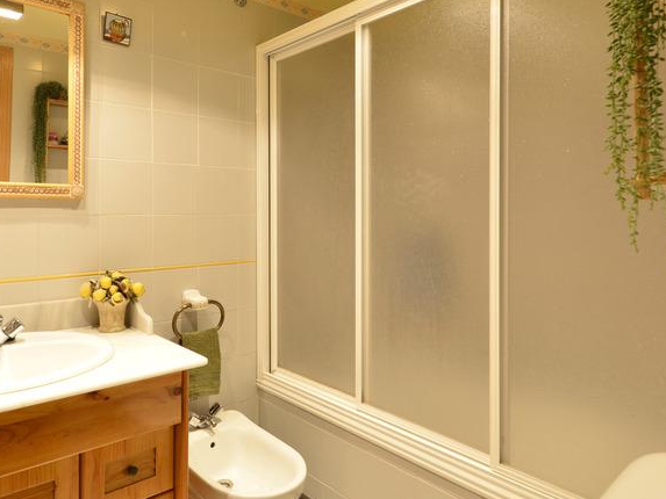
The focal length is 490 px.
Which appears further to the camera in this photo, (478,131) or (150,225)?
(150,225)

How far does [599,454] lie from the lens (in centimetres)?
130

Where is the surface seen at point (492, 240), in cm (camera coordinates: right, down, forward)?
(46, -3, 145)

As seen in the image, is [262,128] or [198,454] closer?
[198,454]

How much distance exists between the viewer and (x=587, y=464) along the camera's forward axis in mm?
1320

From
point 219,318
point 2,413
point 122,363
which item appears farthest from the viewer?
point 219,318

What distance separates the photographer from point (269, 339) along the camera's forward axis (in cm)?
226

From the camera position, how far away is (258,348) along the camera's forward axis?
7.38ft

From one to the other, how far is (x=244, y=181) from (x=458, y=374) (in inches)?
48.1

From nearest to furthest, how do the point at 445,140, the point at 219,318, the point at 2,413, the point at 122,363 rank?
the point at 2,413, the point at 122,363, the point at 445,140, the point at 219,318

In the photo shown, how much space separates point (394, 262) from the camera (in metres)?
1.73

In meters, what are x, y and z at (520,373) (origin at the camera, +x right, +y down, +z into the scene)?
(0.53, 0.35, 1.43)

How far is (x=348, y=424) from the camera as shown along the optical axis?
1831mm

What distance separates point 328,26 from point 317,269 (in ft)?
3.18

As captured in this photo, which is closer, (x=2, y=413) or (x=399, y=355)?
(x=2, y=413)

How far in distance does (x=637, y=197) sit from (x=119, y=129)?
161 centimetres

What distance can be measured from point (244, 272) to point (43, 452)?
118cm

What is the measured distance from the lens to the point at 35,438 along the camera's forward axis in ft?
3.62

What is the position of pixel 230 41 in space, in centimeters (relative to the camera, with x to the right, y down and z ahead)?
(-45, -92, 211)

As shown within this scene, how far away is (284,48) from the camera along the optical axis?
2.11 m

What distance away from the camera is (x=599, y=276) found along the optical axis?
1.30 metres

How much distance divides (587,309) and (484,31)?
84 centimetres

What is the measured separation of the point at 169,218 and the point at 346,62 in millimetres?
931
